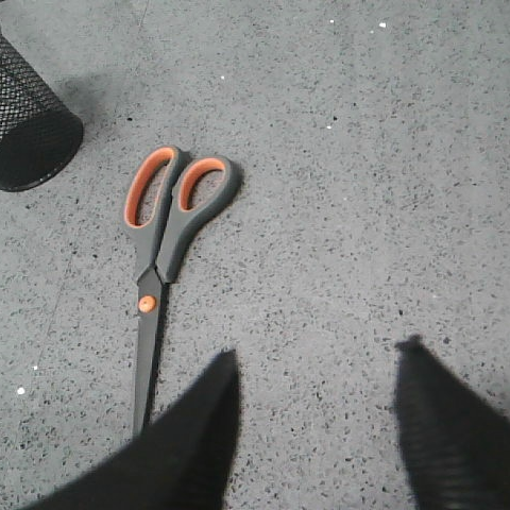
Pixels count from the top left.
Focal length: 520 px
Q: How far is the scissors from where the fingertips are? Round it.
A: 9 inches
